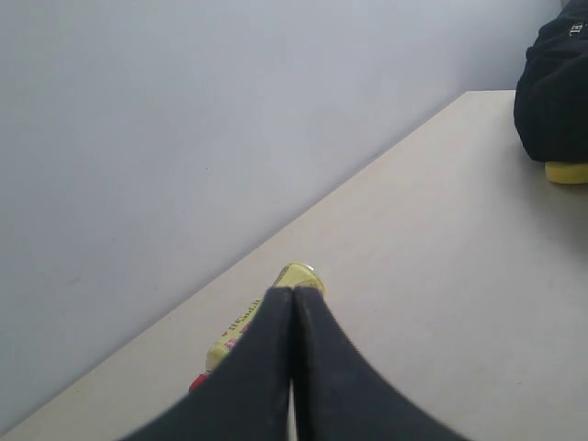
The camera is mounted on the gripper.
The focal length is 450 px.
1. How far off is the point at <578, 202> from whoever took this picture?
58.2 cm
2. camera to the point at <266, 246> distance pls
76.5 cm
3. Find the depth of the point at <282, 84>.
76.4 cm
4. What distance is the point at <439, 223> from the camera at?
64.8 cm
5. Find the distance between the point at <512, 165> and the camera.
70.9 cm
